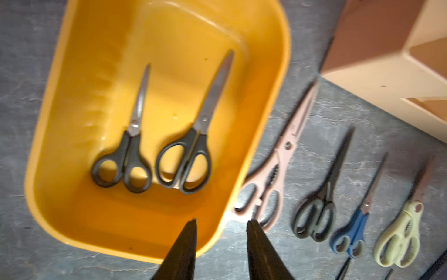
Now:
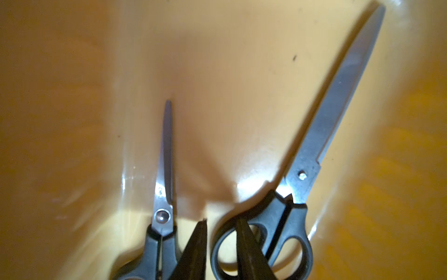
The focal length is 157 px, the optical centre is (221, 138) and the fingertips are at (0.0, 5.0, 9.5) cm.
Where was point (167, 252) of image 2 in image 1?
[133, 146]
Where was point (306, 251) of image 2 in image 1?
[207, 163]
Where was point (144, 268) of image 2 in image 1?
[118, 154]
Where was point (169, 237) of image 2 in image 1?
[136, 136]
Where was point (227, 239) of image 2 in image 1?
[167, 152]
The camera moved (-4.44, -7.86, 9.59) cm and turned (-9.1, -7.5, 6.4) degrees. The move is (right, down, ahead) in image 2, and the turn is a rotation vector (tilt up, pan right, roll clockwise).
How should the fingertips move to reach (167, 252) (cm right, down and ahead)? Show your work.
Match in image 1: (133, 146)
Lens distortion: small
Corrected for the turn = (133, 146) rotated by (9.1, 7.5, -6.4) degrees = (158, 129)
Parallax in y = 129 - 252 = -123 px
Pixels from centre = 129 - 138 = -9 px
Depth = (focal length * move down - pixels from centre * move ahead) / parallax = (157 * (-7.86) - (-9) * 9.59) / (-123) = (-1234.02 - (-86.31)) / (-123) = -1147.71 / (-123) = 9.3 cm
Right of the camera ~ -3.2 cm
Down from the camera ~ 6.3 cm
From the fingertips = (right, down, depth) - fingertips = (-3.2, 6.3, 9.3) - (0.0, 5.0, 9.5) = (-3.2, 1.3, -0.2) cm
Is that point where the fingertips would close? maybe
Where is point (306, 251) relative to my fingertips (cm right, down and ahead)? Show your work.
Match in image 1: (207, 163)
Lens distortion: small
Corrected for the turn = (207, 163) rotated by (9.1, 7.5, -6.4) degrees = (229, 138)
Parallax in y = 138 - 251 = -113 px
Pixels from centre = 138 - 138 = 0 px
Depth = (focal length * move down - pixels from centre * move ahead) / parallax = (157 * (-7.86) - 0 * 9.59) / (-113) = (-1234.02 - 0) / (-113) = -1234.02 / (-113) = 10.9 cm
Right of the camera ~ 5.9 cm
Down from the camera ~ 7.3 cm
From the fingertips = (right, down, depth) - fingertips = (5.9, 7.3, 10.9) - (0.0, 5.0, 9.5) = (5.9, 2.3, 1.4) cm
Is that point where the fingertips would close? no
